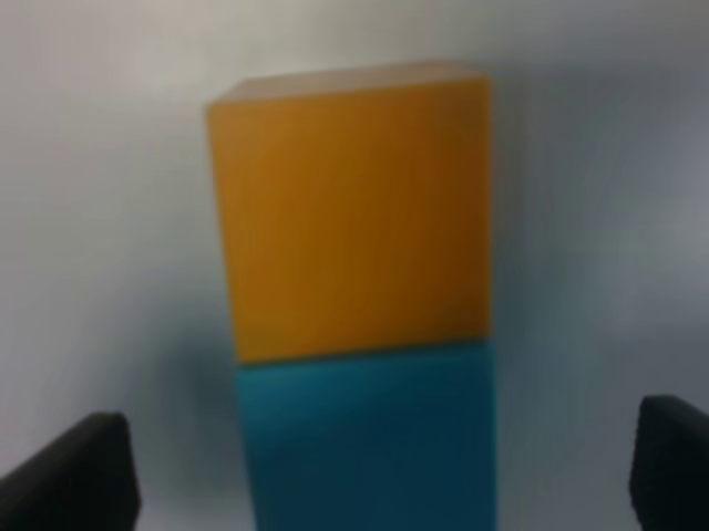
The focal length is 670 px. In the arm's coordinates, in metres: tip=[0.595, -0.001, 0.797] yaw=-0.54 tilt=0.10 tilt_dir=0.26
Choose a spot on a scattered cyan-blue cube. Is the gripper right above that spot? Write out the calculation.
Scattered cyan-blue cube: at (366, 437)
Where the gripper would land: (370, 433)
Offset right in the image ≈ -0.001 m
Offset up in the image ≈ -0.001 m
Image right, in the arm's axes = (cos(yaw), sin(yaw)) = (cos(-0.54), sin(-0.54)) = (0.858, -0.514)
Image up, in the arm's axes = (-sin(yaw), cos(yaw)) = (0.514, 0.858)
Move = offset right × image right + offset up × image up = -0.001 × (0.858, -0.514) + (-0.001) × (0.514, 0.858) = (-0.001, 0.000) m
Target = tip + move = (0.595, -0.001) + (-0.001, 0.000) = (0.594, -0.001) m
Length of the move = √((-0.001)² + 0.000²) = 0.001 m
Lined up (within 0.02 m)? 0.001 < 0.02, so yes
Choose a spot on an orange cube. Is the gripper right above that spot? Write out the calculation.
Orange cube: at (349, 211)
Where the gripper would land: (370, 433)
Offset right in the image ≈ -0.004 m
Offset up in the image ≈ 0.040 m
Image right, in the arm's axes = (cos(yaw), sin(yaw)) = (cos(-0.54), sin(-0.54)) = (0.858, -0.514)
Image up, in the arm's axes = (-sin(yaw), cos(yaw)) = (0.514, 0.858)
Move = offset right × image right + offset up × image up = -0.004 × (0.858, -0.514) + 0.040 × (0.514, 0.858) = (0.017, 0.036) m
Target = tip + move = (0.595, -0.001) + (0.017, 0.036) = (0.612, 0.035) m
Length of the move = √(0.017² + 0.036²) = 0.040 m
Lined up (within 0.02 m)? 0.040 ≥ 0.02, so no
